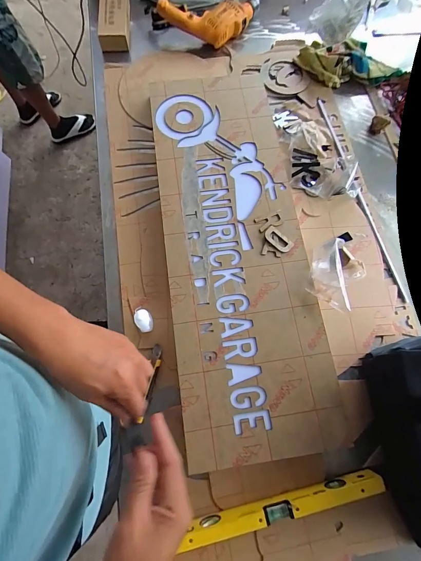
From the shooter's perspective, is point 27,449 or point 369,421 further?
point 369,421

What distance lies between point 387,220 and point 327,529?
0.688 metres

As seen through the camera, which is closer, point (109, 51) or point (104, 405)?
point (104, 405)

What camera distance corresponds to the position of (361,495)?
20.26 inches

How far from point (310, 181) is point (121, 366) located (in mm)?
652

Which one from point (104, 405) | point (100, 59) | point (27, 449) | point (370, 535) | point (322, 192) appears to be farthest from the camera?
point (100, 59)

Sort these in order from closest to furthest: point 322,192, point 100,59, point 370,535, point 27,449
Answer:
point 27,449 → point 370,535 → point 322,192 → point 100,59

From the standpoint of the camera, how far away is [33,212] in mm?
1561

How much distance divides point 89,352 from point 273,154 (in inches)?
25.55

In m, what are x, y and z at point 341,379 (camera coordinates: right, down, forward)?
(0.272, 0.206, 0.627)

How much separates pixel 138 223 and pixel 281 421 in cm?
52.4

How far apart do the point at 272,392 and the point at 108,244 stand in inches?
19.21

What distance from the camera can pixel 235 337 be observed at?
60.2 centimetres

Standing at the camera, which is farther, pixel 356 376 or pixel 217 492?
pixel 356 376

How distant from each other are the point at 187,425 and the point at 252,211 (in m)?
0.465

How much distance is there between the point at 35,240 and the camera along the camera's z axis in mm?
1503

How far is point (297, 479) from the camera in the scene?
1.861 ft

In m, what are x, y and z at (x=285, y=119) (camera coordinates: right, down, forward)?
(0.206, -0.442, 0.824)

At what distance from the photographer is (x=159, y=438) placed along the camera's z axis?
33.6 cm

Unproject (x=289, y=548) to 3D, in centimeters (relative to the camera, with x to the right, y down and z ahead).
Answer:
(14.0, 47.6, 53.3)

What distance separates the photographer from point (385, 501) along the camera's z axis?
563 mm

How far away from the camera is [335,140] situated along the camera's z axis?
807 millimetres

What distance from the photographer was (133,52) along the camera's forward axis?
92.9 centimetres
